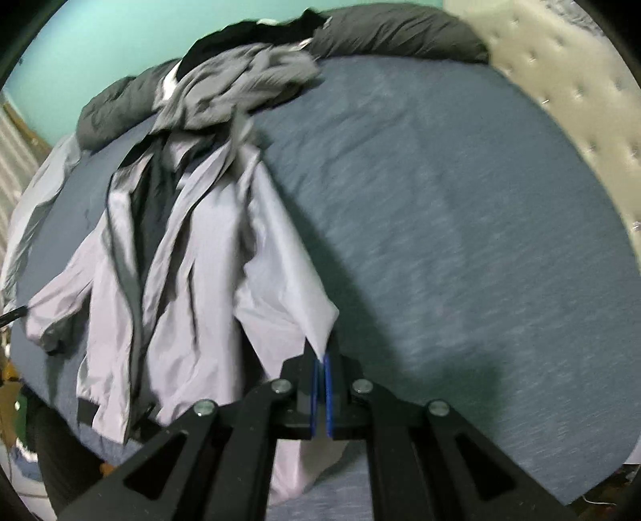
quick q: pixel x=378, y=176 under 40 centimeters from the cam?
yes
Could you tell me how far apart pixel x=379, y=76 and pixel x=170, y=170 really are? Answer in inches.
~20.9 inches
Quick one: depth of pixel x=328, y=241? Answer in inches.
~11.5 inches
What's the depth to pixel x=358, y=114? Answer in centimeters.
~39.9 centimeters
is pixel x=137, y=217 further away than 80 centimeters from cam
no
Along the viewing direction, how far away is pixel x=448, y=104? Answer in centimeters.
~37.5 centimeters
